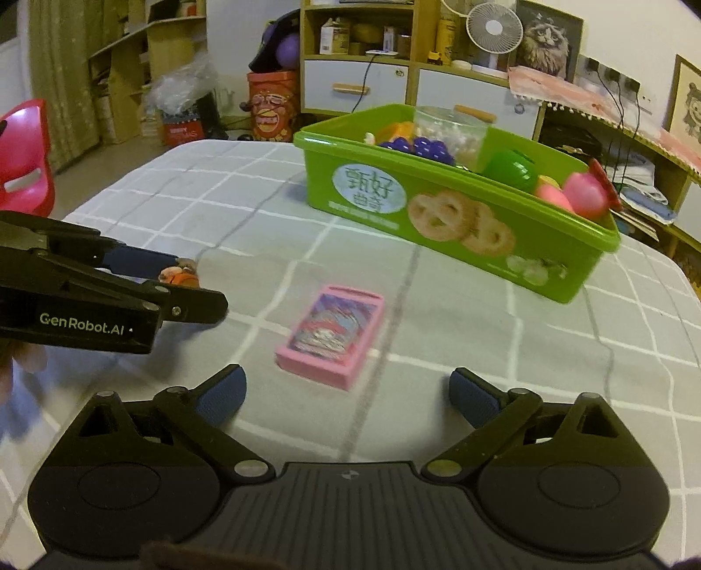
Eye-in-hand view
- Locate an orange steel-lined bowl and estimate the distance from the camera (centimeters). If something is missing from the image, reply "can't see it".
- can't see it
